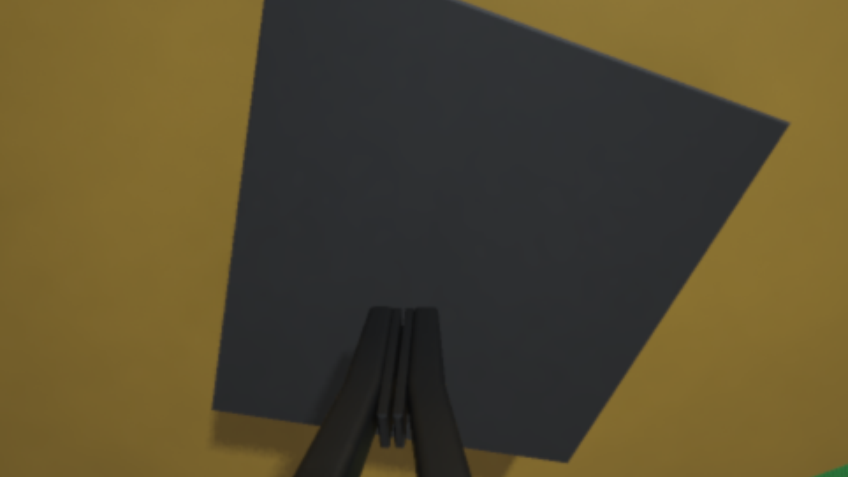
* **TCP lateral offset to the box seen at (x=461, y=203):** 1.6 cm right
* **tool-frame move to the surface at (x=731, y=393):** 14.9 cm right; 9.6 cm down; 5.1 cm forward
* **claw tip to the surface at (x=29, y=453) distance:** 20.6 cm
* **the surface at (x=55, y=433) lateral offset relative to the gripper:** 16.0 cm left
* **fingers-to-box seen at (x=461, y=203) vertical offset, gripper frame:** 2.6 cm up
